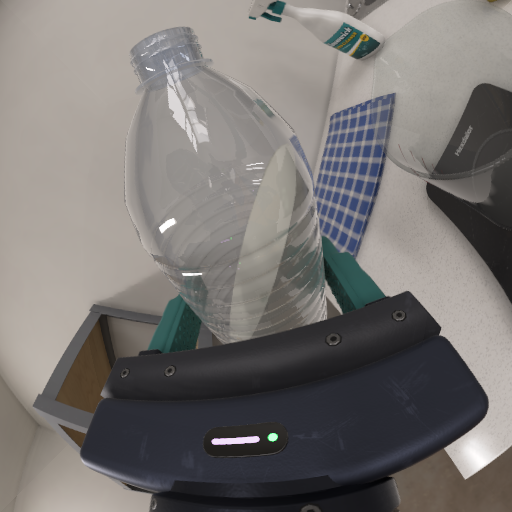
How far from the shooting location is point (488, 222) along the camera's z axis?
0.124m

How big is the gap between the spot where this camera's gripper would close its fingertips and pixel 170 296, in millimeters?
530

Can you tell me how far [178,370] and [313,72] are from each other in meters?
0.675

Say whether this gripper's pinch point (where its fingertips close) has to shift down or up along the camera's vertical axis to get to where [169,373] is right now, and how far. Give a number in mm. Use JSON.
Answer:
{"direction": "down", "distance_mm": 29}

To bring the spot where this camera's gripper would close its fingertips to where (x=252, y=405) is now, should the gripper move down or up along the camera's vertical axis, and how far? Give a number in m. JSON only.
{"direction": "down", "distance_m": 0.027}

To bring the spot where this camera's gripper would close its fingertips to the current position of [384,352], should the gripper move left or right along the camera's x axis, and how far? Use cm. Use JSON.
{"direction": "right", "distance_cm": 3.1}

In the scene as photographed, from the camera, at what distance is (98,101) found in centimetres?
37.0

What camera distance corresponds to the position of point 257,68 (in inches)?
16.54

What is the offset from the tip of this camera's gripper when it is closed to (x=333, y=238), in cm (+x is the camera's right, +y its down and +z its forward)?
(15.3, -4.2, 27.0)

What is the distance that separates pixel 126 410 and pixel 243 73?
0.623 meters

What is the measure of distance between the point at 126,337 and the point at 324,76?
1008 mm

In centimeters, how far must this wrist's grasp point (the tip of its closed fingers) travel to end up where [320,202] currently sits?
39.5

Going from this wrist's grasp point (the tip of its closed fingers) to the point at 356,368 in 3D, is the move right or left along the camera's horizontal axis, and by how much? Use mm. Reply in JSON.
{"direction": "right", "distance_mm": 24}

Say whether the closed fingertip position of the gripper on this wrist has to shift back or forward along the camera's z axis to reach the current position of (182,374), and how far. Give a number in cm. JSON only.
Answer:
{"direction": "back", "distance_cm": 9.4}

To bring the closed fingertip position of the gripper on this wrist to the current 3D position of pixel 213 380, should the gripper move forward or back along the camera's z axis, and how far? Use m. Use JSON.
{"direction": "back", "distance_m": 0.098}

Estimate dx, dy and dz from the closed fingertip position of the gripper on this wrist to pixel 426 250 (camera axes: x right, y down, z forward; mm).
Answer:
(207, -14, 64)

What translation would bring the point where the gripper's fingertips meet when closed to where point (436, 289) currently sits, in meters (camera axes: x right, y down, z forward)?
(0.206, 0.031, 0.042)

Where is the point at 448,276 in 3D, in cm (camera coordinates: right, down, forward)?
(21.3, 2.3, 18.1)

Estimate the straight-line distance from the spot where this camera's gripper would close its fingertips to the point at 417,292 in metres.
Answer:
0.213

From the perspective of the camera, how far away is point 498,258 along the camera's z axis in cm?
11.2
